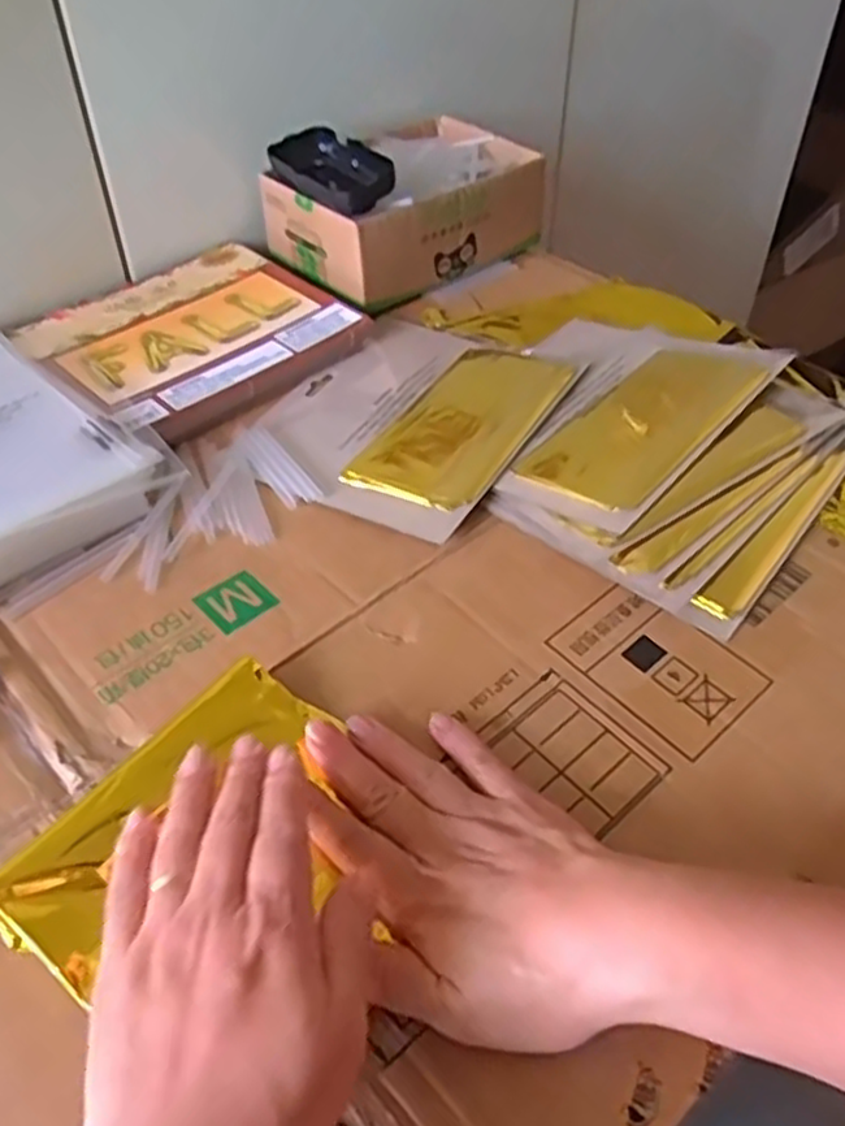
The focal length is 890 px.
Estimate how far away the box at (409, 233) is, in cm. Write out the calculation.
Edge pixels: (268, 249), (544, 156)
Real size ≈ 22.6 cm
Apparent size = sqrt((544 - 268)^2 + (249 - 156)^2) = 291 px
Depth = focal length * real size / apparent size = 890 * 22.6 / 291 = 69.1 cm
